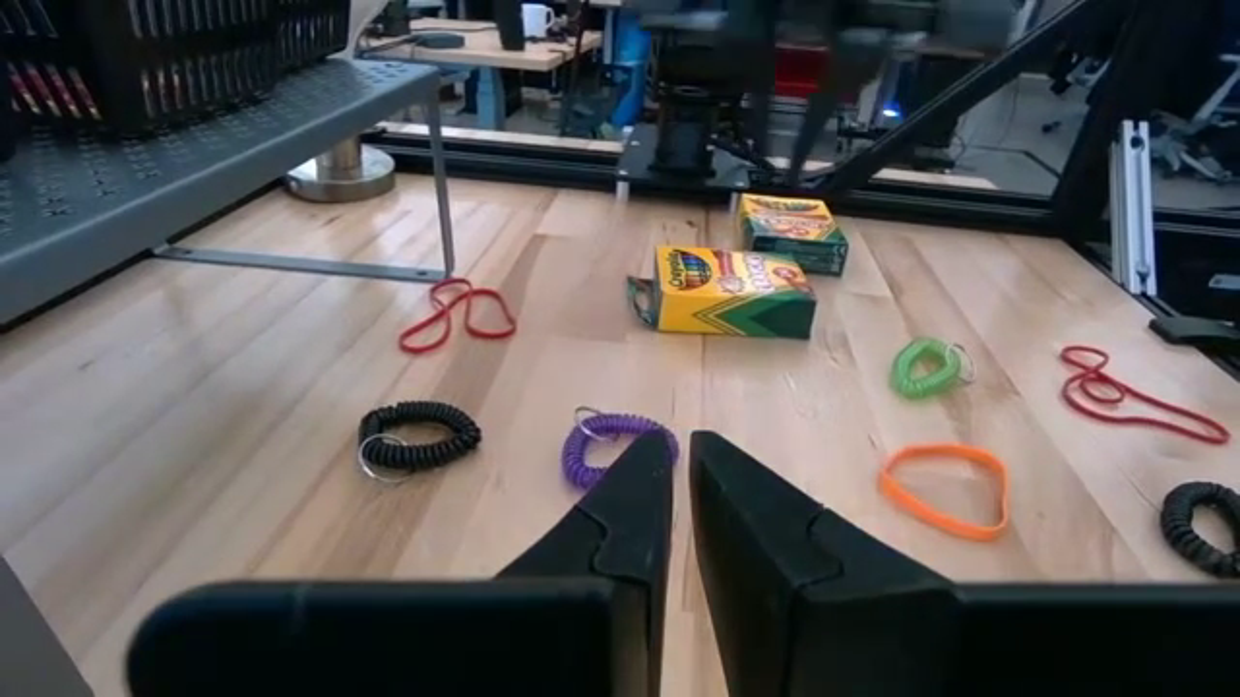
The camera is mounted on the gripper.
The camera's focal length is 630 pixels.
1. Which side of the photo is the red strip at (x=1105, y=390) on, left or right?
right
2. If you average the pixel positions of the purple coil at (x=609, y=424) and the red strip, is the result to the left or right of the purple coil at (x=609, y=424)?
right
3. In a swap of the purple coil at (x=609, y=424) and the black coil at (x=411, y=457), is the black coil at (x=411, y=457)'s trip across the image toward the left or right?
right
